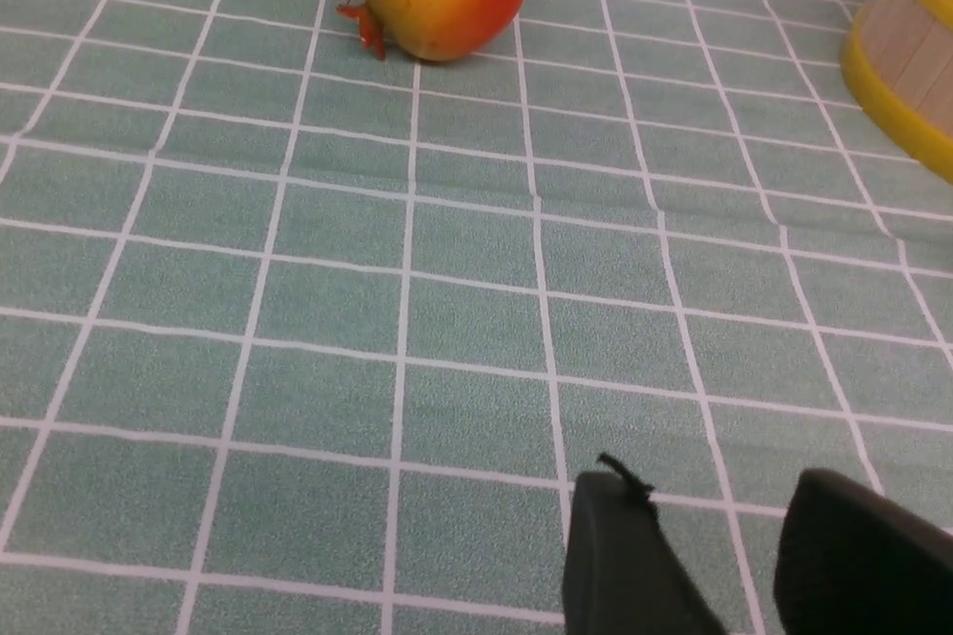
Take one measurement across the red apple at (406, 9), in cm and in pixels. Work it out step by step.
Actual size ≈ 8.4 cm
Edge pixels: (337, 9), (519, 9)
Apparent size = 519 - 337 = 182 px
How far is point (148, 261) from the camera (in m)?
0.293
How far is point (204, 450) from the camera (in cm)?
24.5
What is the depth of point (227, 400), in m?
0.257
